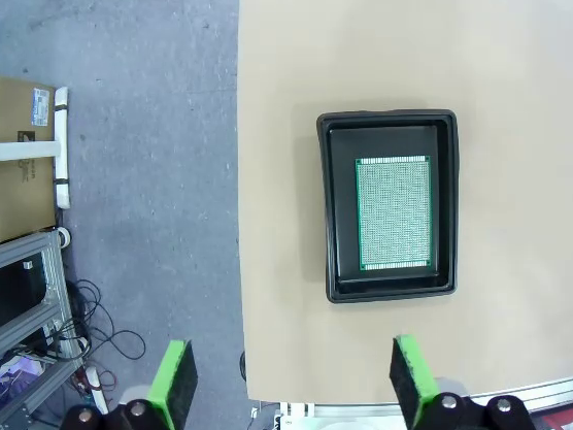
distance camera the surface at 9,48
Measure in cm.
125.2 cm
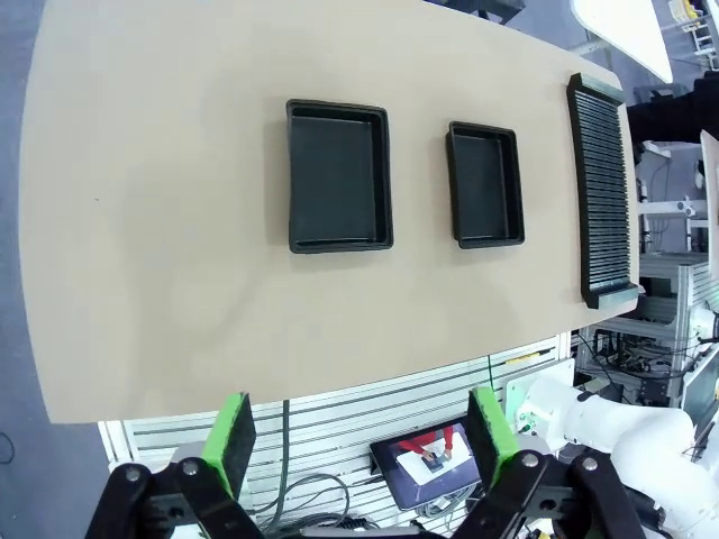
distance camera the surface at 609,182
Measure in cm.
73.8 cm
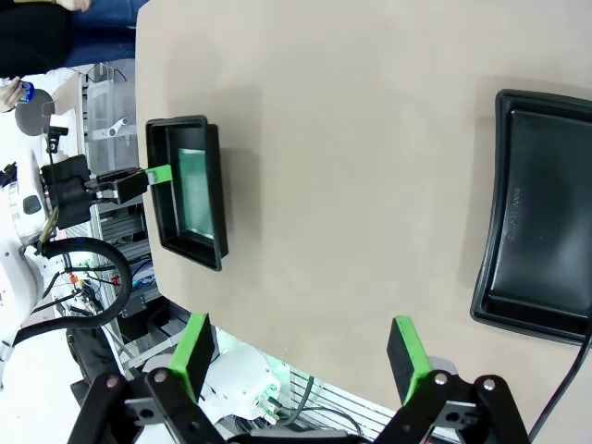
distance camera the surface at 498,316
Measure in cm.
23.8 cm
